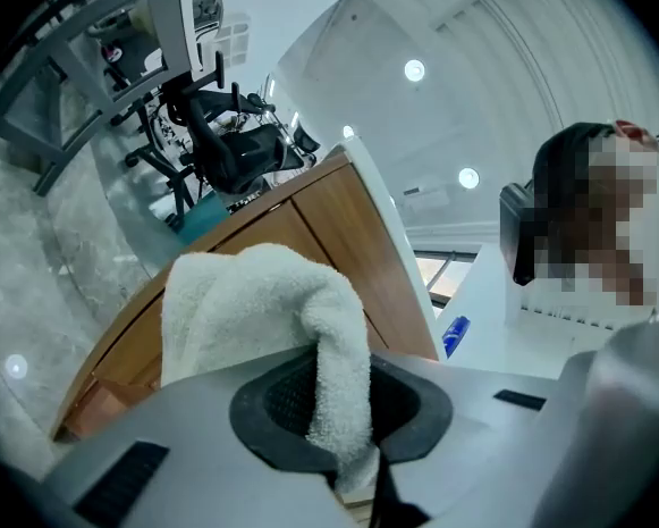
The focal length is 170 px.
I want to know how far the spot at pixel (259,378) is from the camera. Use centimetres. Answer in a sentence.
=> From where the picture was taken, the spot at pixel (259,378) is about 6.4 centimetres away.
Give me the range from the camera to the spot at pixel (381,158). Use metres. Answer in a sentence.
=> The range from the camera to the spot at pixel (381,158) is 5.029 metres.
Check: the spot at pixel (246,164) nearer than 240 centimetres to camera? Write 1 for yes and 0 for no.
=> 1
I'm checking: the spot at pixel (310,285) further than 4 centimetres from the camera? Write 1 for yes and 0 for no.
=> 1
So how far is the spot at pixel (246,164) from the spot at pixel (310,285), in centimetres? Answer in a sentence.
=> Going straight from the spot at pixel (246,164) to the spot at pixel (310,285) covers 136.6 centimetres.
